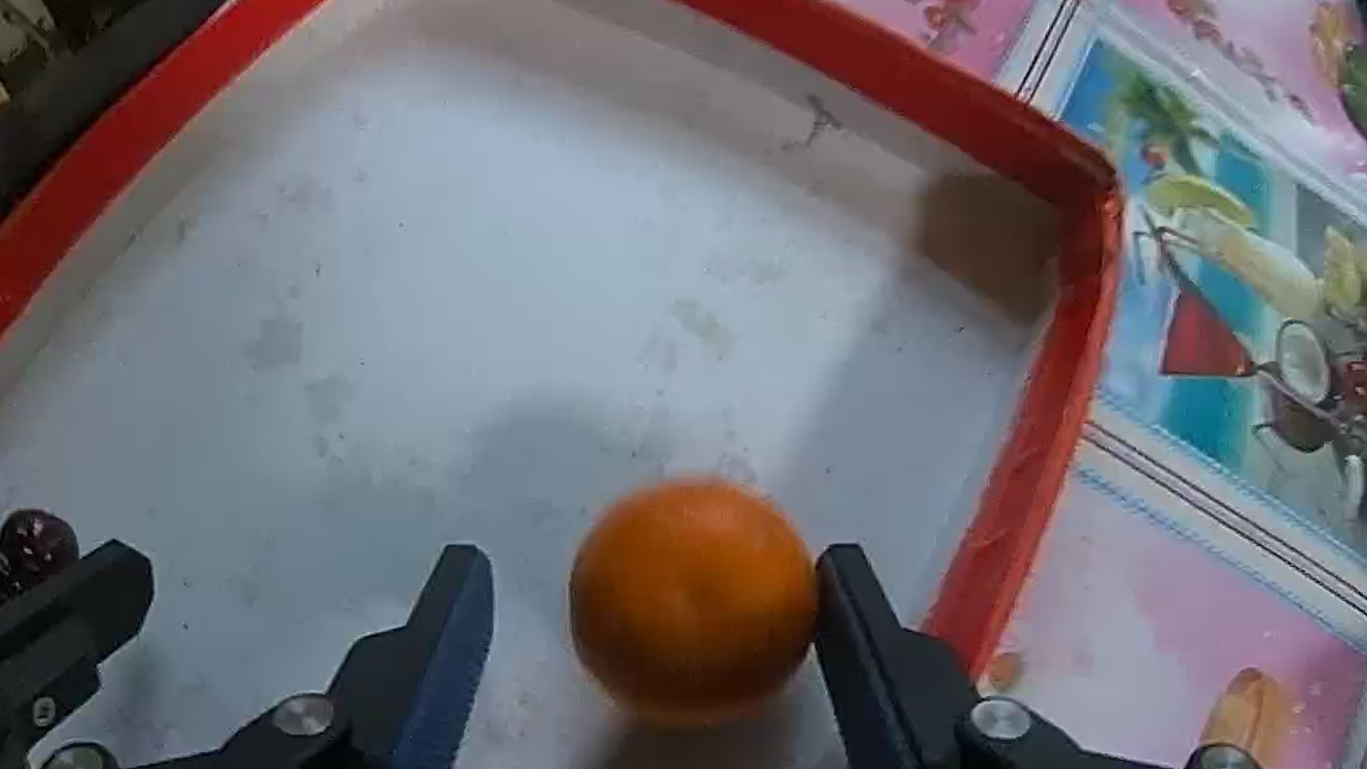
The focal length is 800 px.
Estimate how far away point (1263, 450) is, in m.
0.137
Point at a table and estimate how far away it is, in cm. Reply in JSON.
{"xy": [1232, 654], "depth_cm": 11.6}
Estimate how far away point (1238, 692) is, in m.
0.112
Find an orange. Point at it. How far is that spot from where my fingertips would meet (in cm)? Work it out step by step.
Where the fingertips would meet: at (654, 585), depth ~ 12.9 cm
Orange: at (693, 598), depth ~ 9.8 cm
Forward = object depth - fingertip depth = 9.8 - 12.9 = -3.1 cm
Right of the fingertips ~ 0.5 cm
Down from the fingertips ~ -0.7 cm
Distance = sqrt(forward**2 + right**2 + down**2) = sqrt((-3.1)**2 + 0.5**2 + (-0.7)**2) = 3.2 cm
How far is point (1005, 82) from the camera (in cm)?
19.0
